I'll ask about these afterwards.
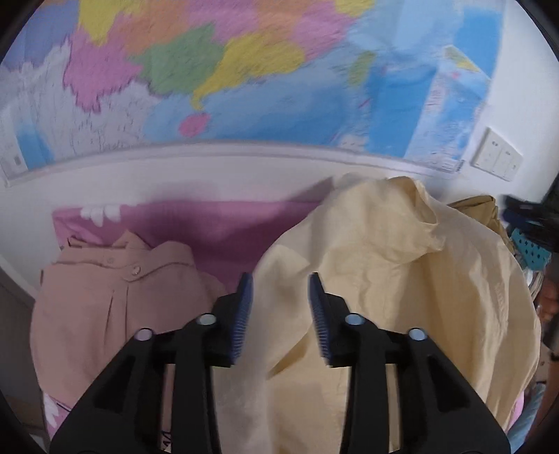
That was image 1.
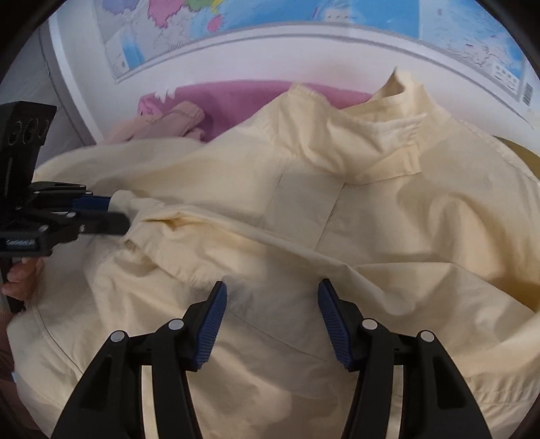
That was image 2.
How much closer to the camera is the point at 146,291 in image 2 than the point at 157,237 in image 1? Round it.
0.16 metres.
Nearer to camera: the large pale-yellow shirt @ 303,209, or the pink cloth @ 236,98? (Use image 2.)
The large pale-yellow shirt.
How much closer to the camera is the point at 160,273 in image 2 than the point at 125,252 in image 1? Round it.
0.13 metres.
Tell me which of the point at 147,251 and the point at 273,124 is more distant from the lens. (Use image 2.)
The point at 273,124.
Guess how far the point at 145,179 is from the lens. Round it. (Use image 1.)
0.24 metres.
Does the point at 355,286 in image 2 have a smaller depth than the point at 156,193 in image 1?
Yes.
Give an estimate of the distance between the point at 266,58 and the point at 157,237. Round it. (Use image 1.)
0.26 metres.
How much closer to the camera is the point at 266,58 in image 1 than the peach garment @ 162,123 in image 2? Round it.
0.08 metres.
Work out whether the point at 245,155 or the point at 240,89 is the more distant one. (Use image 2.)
The point at 240,89.
